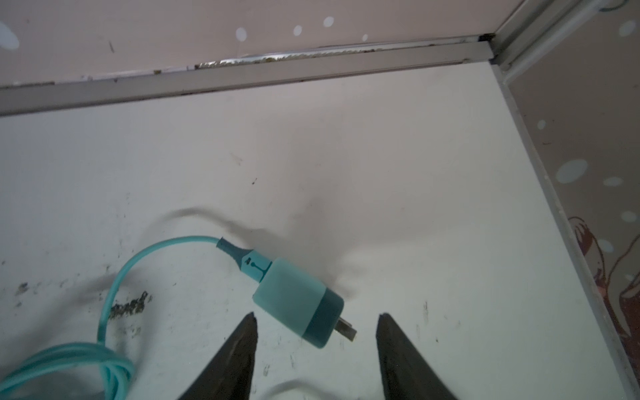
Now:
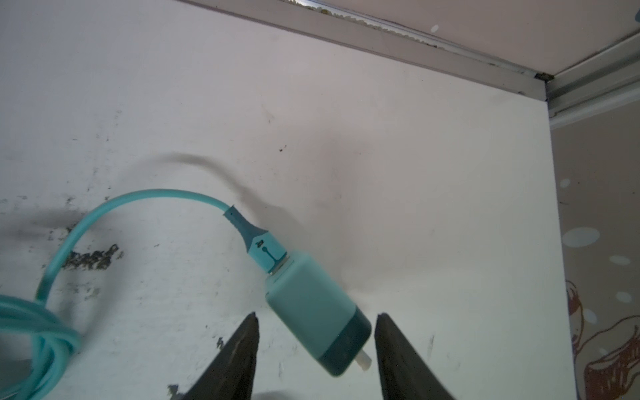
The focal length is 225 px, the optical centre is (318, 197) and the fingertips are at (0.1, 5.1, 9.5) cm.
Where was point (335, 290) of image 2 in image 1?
[307, 280]
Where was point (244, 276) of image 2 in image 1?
[245, 291]
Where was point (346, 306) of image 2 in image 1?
[318, 289]
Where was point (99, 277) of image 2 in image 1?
[138, 319]
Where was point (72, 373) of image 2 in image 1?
[133, 395]
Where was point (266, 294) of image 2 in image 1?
[253, 298]
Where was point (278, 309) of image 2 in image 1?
[265, 307]
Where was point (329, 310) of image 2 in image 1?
[304, 297]
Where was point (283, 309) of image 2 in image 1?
[267, 306]
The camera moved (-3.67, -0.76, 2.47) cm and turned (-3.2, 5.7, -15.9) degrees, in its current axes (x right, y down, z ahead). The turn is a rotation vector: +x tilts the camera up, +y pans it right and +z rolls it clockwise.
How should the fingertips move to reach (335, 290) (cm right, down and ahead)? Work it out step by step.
In image 1: (307, 280)
Lens distortion: small
Corrected for the turn = (307, 280) rotated by (3.2, -5.7, 15.9) degrees = (264, 258)
Parallax in x = 264 - 335 = -71 px
Pixels from centre = 264 - 318 = -54 px
Depth = (focal length * move right - pixels from centre * move ahead) / parallax = (225 * (-3.67) - (-54) * 2.47) / (-71) = (-825.75 - (-133.38)) / (-71) = -692.37 / (-71) = 9.8 cm
Right of the camera ~ 0.7 cm
Down from the camera ~ 3.8 cm
From the fingertips = (right, down, depth) - fingertips = (0.7, 3.8, 9.8) - (0.1, 5.1, 9.5) = (0.6, -1.3, 0.3) cm
Between the fingers? maybe
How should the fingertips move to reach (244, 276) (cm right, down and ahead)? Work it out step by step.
In image 1: (245, 291)
Lens distortion: small
Corrected for the turn = (245, 291) rotated by (3.2, -5.7, 15.9) degrees = (199, 253)
Parallax in x = 199 - 244 = -45 px
Pixels from centre = 199 - 318 = -119 px
Depth = (focal length * move right - pixels from centre * move ahead) / parallax = (225 * (-3.67) - (-119) * 2.47) / (-45) = (-825.75 - (-293.93)) / (-45) = -531.82 / (-45) = 11.8 cm
Right of the camera ~ -3.9 cm
Down from the camera ~ 3.9 cm
From the fingertips = (right, down, depth) - fingertips = (-3.9, 3.9, 11.8) - (0.1, 5.1, 9.5) = (-4.0, -1.2, 2.3) cm
Between the fingers? no
